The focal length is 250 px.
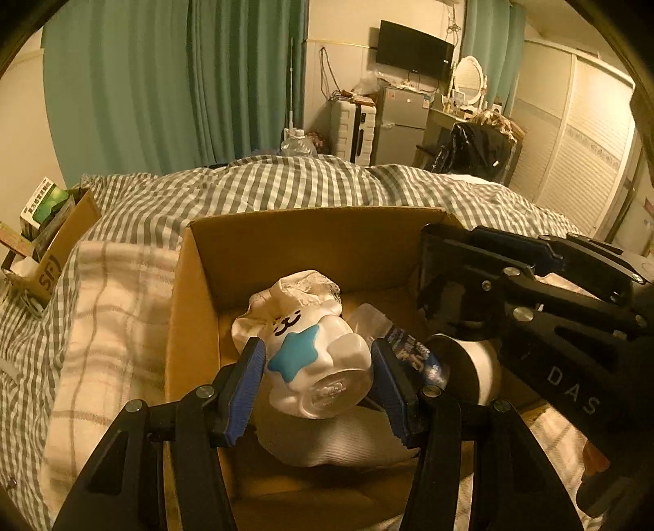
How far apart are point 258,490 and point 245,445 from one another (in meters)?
0.04

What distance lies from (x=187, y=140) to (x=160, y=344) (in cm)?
196.4

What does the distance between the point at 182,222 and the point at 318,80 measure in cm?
206.8

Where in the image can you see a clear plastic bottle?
(405,339)

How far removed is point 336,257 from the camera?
21.0 centimetres

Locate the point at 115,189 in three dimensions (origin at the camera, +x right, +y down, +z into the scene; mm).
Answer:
(-430, -191, 381)

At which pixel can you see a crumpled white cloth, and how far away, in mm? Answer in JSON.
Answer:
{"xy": [303, 290], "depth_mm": 189}

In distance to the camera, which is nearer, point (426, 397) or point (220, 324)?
point (426, 397)

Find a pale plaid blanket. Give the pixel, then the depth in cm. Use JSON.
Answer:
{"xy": [119, 311], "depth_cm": 16.6}

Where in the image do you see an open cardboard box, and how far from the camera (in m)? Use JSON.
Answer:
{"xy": [303, 241], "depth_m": 0.187}

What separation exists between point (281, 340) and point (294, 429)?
2.43 inches

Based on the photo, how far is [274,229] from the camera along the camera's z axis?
0.17m

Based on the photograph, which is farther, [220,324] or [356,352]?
[220,324]

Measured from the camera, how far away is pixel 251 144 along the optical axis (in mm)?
1964

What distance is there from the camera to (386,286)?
0.861ft

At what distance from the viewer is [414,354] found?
0.16 m

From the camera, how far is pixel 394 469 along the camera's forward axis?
14.9 centimetres

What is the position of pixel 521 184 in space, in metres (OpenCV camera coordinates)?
(2.126, -0.983, 1.827)

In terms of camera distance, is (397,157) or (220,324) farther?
(397,157)

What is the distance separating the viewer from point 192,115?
155.8 cm

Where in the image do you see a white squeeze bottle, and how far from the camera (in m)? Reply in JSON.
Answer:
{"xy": [323, 368], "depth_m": 0.097}

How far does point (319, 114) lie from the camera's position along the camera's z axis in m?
1.81

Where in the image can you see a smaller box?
[53,253]
